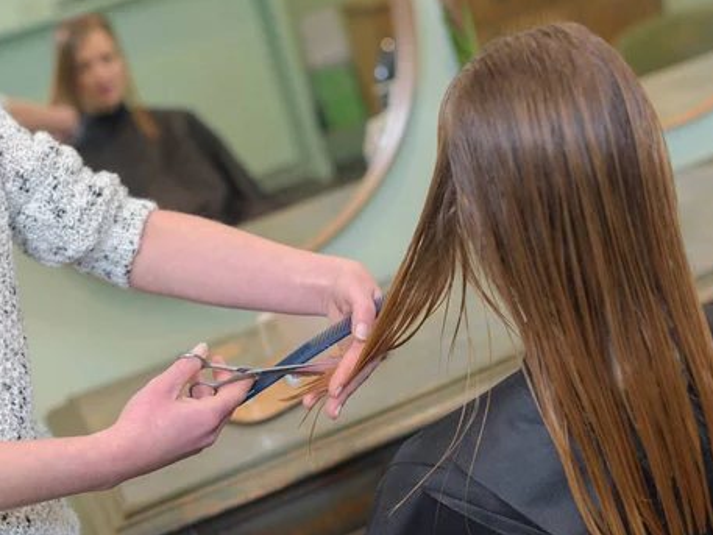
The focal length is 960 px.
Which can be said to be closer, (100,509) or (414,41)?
(100,509)

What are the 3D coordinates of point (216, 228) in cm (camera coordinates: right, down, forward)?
(-16, -4, 108)

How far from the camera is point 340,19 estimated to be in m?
1.64

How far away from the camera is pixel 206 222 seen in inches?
42.9

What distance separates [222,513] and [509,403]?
42 cm

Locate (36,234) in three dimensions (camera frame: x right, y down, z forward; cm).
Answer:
(-35, -4, 103)

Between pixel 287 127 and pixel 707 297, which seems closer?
pixel 707 297

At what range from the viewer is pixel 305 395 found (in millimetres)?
1055

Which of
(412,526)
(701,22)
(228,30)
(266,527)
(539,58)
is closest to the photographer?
(539,58)

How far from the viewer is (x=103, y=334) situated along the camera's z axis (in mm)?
1631

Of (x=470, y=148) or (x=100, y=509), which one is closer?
(x=470, y=148)

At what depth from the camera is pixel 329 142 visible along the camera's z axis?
1668 millimetres

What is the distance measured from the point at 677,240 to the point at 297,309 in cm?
42

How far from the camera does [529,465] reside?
0.91 m

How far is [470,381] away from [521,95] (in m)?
0.53

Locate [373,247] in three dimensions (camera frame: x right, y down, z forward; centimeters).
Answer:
(3, -4, 176)

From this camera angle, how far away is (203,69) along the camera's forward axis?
158 centimetres

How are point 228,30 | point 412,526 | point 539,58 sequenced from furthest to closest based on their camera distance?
point 228,30 → point 412,526 → point 539,58

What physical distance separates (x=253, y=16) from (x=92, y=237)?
27.6 inches

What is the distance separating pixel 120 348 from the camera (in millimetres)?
1647

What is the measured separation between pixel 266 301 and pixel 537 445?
34 cm

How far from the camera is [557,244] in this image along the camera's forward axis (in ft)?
2.71

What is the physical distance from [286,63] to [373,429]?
0.70 metres
